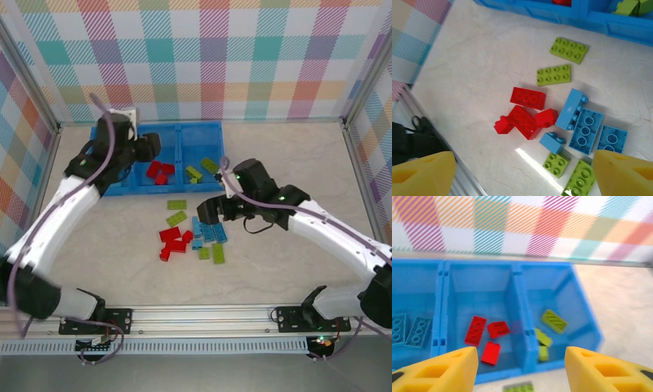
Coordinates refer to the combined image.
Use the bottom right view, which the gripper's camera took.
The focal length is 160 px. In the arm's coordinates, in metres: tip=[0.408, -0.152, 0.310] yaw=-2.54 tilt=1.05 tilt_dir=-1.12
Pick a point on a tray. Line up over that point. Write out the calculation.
Tray: at (519, 298)
Where the gripper would land: (485, 386)
Offset right in the image ≈ 0.042 m
Offset up in the image ≈ 0.152 m
Image right, in the arm's axes = (cos(yaw), sin(yaw)) = (cos(-2.54), sin(-2.54)) = (-0.824, -0.566)
Image up, in the arm's axes = (-sin(yaw), cos(yaw)) = (0.566, -0.824)
Move = offset right * image right + offset up * image up = 0.042 * (-0.824, -0.566) + 0.152 * (0.566, -0.824) = (0.051, -0.149) m
Goal = tip + move = (0.408, -0.152) + (0.051, -0.149) = (0.459, -0.301) m
Length of the move = sqrt(0.051^2 + (-0.149)^2) = 0.157 m
Already lined up (within 0.02 m)? 0.157 >= 0.02, so no
